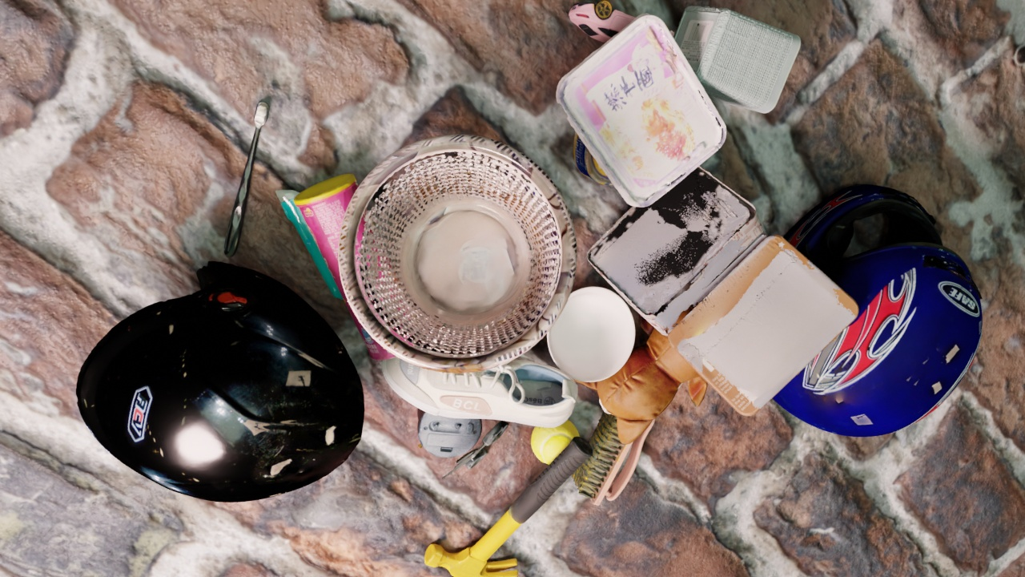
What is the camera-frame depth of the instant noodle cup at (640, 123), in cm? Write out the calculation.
Edges: (599, 48), (687, 175)
Real size across the view: about 16.9 cm
Size in pixels = sqrt((687 - 599)^2 + (175 - 48)^2) = 155 px
Focal length: about 730 px
Depth = focal length * real size / size in pixels = 730 * 16.9 / 155 = 79.6 cm
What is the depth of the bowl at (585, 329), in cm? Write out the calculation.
Edges: (590, 286), (590, 383)
Real size across the view: about 12.2 cm
Size in pixels = 383 - 286 = 97 px
Depth = focal length * real size / size in pixels = 730 * 12.2 / 97 = 91.8 cm
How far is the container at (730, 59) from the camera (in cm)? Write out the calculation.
Edges: (674, 35), (787, 78)
Real size across the view: about 13.6 cm
Size in pixels = sqrt((787 - 674)^2 + (78 - 35)^2) = 121 px
Depth = focal length * real size / size in pixels = 730 * 13.6 / 121 = 82.0 cm
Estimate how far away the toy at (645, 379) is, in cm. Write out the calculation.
Edges: (618, 436), (699, 374)
Real size across the view: about 13.2 cm
Size in pixels = sqrt((699 - 618)^2 + (436 - 374)^2) = 102 px
Depth = focal length * real size / size in pixels = 730 * 13.2 / 102 = 94.5 cm
